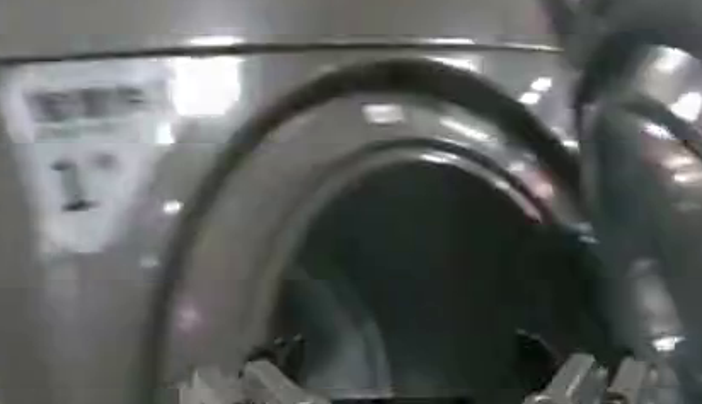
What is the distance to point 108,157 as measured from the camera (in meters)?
0.391

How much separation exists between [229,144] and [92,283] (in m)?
0.139

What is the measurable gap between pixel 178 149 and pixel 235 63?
0.308 ft

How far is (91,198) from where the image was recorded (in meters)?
0.380

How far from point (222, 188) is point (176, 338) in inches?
4.46

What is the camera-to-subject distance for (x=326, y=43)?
0.521 m

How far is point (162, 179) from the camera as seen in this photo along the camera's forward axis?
0.406 m

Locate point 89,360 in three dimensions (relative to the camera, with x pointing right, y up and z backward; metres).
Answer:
(-0.162, -0.098, -0.356)

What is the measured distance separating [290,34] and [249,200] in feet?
0.527

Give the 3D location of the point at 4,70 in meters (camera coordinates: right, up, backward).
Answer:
(-0.225, 0.085, -0.383)

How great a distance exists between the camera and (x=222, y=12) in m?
0.475

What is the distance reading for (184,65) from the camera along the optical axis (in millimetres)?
442

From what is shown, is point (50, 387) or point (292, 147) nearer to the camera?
point (50, 387)

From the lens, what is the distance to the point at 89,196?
1.247ft

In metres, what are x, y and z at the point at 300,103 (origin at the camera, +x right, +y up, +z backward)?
(-0.042, 0.084, -0.489)

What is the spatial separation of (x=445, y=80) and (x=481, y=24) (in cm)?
13.1

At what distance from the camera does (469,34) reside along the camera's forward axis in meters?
0.640

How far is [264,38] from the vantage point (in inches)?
19.24

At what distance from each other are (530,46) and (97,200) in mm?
539
